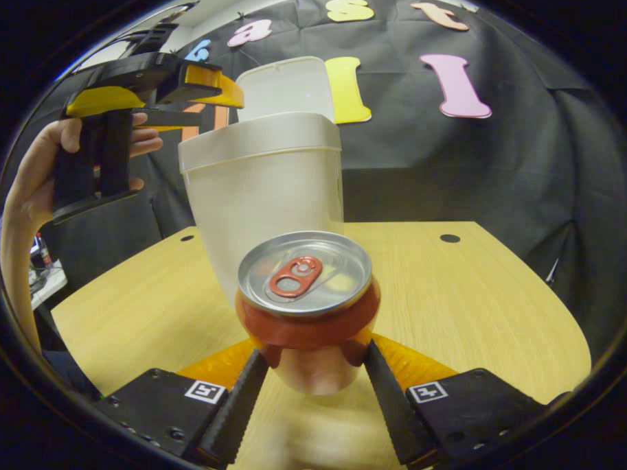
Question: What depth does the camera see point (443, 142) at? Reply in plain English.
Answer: The depth of point (443, 142) is 0.483 m.

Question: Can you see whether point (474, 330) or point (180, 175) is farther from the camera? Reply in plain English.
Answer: Of point (474, 330) and point (180, 175), the one farther from the camera is point (180, 175).

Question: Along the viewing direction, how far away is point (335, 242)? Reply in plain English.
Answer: The estimated depth of point (335, 242) from the camera is 0.100 m.

